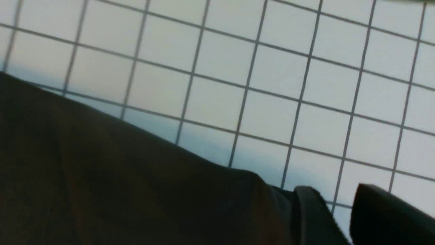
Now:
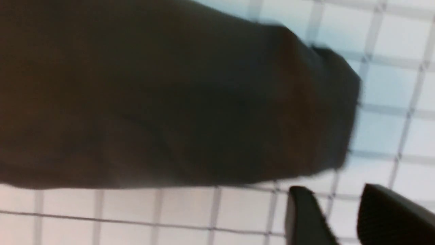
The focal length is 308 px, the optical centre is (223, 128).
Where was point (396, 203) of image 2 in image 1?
on the gripper
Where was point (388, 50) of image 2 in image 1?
hidden
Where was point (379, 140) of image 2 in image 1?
out of view
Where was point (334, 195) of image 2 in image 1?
out of view
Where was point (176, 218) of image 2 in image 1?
out of view
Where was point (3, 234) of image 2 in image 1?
out of view
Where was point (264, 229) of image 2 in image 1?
out of view
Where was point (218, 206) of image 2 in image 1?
out of view
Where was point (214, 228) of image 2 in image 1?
out of view
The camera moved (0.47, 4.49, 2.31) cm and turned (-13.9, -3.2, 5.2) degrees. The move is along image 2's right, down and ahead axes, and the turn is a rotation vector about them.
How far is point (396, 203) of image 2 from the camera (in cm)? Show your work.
Same point in image 1: it moves with the camera, so can't triangulate
Depth by eye ≈ 9.3 cm
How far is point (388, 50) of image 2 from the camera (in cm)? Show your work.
Same point in image 1: hidden, so can't triangulate
Depth by eye ≈ 23.0 cm
